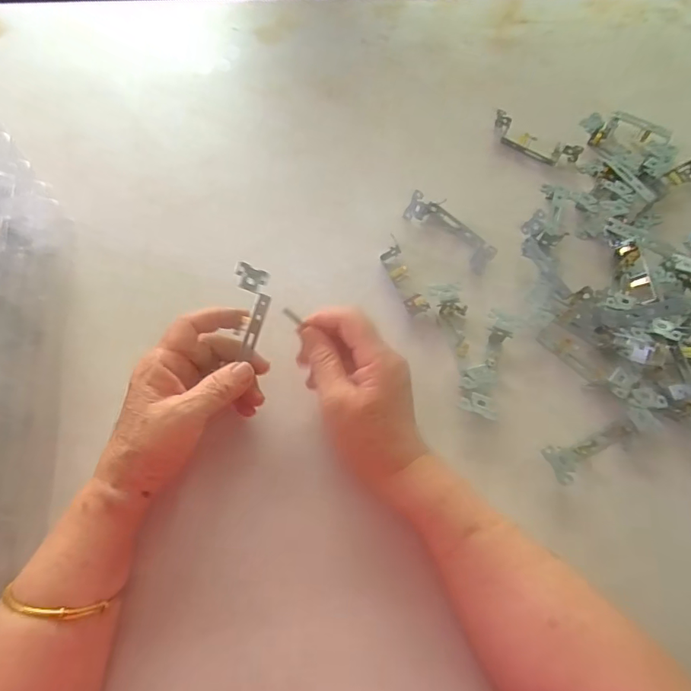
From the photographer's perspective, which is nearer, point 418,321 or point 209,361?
point 209,361

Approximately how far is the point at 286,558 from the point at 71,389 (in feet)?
0.778

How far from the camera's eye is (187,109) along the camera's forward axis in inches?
21.27

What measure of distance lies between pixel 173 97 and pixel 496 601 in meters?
0.595

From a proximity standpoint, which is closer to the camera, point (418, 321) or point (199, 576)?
point (199, 576)

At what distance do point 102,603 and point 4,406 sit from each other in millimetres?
154

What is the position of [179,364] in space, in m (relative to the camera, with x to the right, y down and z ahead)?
(-0.122, 0.014, 0.346)

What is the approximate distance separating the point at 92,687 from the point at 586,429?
0.422m

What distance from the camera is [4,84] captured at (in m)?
0.555

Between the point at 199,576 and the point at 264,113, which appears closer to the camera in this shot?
the point at 199,576

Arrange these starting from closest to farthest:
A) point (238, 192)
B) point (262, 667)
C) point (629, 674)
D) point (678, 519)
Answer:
point (629, 674) < point (262, 667) < point (678, 519) < point (238, 192)

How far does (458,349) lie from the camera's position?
0.441 m

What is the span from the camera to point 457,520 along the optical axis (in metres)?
0.320

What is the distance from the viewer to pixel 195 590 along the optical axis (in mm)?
346

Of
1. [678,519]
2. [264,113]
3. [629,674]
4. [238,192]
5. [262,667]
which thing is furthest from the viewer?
[264,113]

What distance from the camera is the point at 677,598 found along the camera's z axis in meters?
0.375

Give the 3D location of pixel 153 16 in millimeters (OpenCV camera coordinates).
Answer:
(-251, -430, 616)

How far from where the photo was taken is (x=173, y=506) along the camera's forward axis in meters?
0.364

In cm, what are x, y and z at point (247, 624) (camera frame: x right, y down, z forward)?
(-7.0, 20.0, 33.9)

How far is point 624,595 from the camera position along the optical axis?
376 millimetres

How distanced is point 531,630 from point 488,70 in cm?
61.3

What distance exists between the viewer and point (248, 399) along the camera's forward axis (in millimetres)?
379

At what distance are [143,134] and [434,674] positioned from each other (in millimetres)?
574
